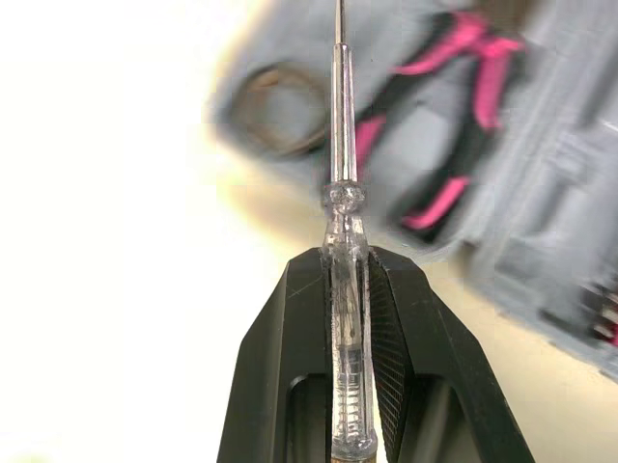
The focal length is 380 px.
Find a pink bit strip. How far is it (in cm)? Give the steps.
Location: (451, 192)
Edge pixels: (411, 227), (468, 179)
Size in the image = √((468 − 411)² + (227 − 179)²) = 75 px
Actual size ≈ 3.2 cm
Depth = focal length × actual size ÷ size in the image = 380 × 3.2 ÷ 75 = 16.2 cm
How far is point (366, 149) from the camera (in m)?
0.168
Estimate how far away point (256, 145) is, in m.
0.162
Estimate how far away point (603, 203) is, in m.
0.173
